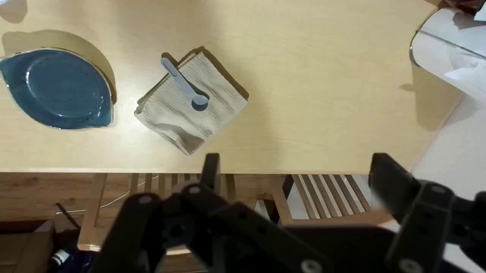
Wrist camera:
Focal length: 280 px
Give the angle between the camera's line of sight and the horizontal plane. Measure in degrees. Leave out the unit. 52
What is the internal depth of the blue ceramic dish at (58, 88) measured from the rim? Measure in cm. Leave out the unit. 2.4
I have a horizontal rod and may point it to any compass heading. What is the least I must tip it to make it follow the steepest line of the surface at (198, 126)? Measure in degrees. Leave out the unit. 3
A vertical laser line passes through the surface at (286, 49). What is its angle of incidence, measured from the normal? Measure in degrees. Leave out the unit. 0
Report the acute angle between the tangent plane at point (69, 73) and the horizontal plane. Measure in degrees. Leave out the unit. 2
